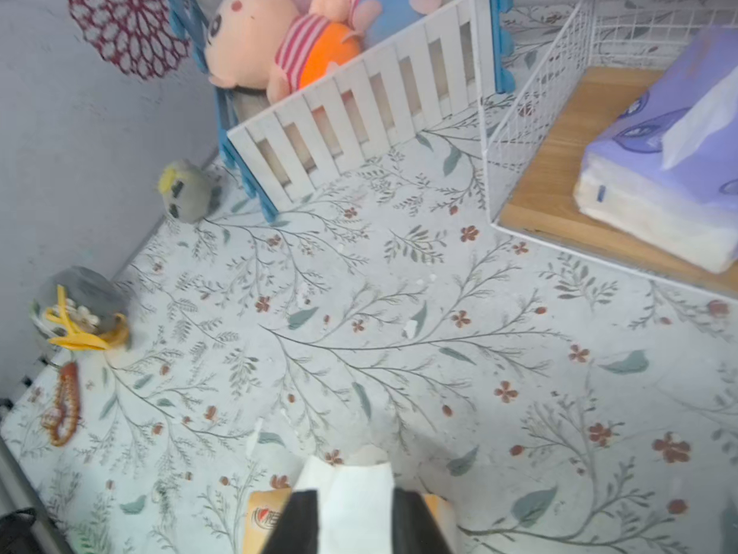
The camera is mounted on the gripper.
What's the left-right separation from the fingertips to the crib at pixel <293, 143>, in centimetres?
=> left: 6.7
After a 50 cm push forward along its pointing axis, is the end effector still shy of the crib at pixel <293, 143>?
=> no
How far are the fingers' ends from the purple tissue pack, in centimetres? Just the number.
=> 31.1
